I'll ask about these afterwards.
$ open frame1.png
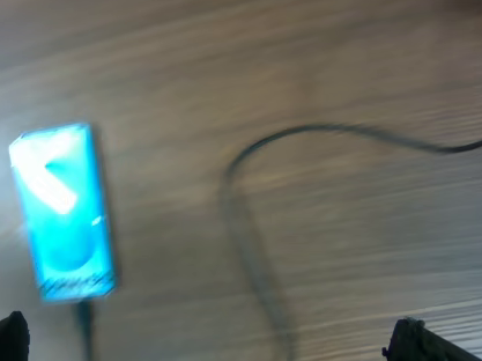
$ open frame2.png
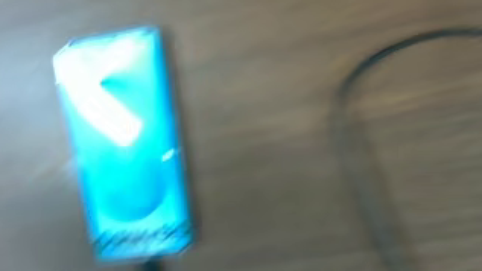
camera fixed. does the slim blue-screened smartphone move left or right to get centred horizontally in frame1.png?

right

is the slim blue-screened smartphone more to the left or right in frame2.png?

left

